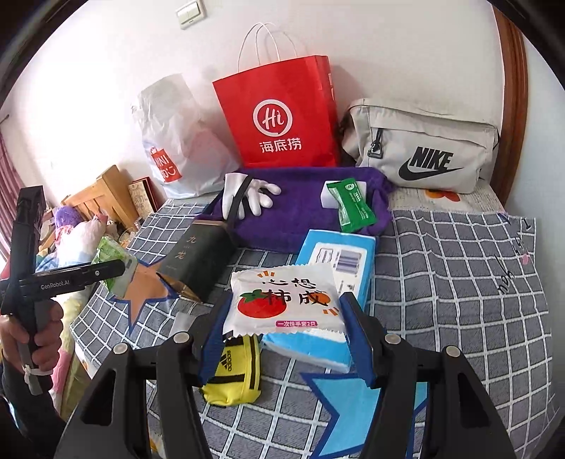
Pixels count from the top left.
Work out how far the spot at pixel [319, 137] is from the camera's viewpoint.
~40.5 centimeters

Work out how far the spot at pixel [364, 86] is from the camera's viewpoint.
~38.8 centimeters

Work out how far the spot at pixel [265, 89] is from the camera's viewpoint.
~35.2 centimeters

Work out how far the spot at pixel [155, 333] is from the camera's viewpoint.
~27.8 centimeters

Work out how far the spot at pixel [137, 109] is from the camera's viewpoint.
~34.1 centimeters

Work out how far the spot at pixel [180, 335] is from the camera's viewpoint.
~7.2 centimeters

